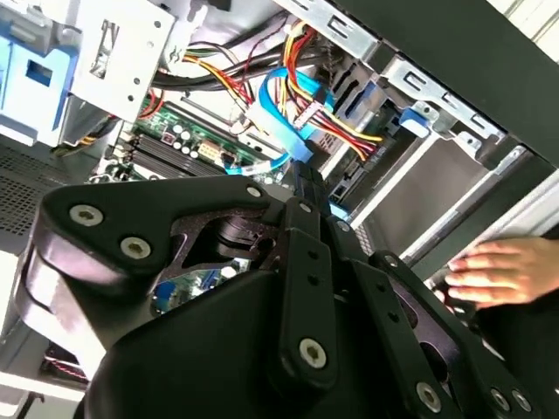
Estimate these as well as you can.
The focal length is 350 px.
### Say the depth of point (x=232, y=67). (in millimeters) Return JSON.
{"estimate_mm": 275}

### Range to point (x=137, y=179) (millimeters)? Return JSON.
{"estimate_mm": 374}

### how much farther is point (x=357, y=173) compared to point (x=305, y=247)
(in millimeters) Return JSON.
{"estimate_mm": 124}

